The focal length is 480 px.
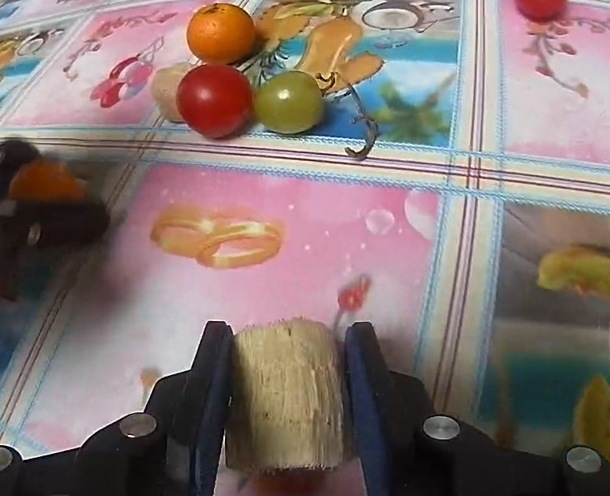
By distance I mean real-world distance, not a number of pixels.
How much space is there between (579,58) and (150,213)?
204mm

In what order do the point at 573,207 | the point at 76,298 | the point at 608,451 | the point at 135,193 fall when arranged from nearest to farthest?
1. the point at 608,451
2. the point at 573,207
3. the point at 76,298
4. the point at 135,193

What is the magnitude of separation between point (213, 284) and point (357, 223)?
5.3cm

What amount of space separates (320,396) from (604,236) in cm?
10.9

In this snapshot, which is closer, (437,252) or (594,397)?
(594,397)

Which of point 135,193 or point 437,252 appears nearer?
point 437,252

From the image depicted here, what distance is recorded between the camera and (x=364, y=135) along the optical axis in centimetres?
18.3

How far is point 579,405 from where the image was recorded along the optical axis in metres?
0.114

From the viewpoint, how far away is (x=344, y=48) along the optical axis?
0.218 m

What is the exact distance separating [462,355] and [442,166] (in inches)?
2.77

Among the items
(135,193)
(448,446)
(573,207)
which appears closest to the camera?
(448,446)

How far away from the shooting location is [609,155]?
0.154 metres

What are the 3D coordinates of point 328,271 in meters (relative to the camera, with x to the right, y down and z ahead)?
(0.008, 0.008, 0.154)

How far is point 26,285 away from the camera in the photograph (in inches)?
6.96

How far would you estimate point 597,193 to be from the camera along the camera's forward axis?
5.80 inches

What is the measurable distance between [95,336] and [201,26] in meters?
0.150

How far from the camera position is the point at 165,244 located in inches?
6.81

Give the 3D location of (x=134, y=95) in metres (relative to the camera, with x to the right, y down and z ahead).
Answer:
(-0.089, -0.079, 0.232)

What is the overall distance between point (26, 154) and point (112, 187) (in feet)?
0.176

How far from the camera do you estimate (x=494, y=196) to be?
0.156 meters

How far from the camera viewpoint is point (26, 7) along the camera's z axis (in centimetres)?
37.8

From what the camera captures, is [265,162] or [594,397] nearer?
[594,397]

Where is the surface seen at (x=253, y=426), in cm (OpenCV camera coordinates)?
(-1.1, 3.9, 10.0)
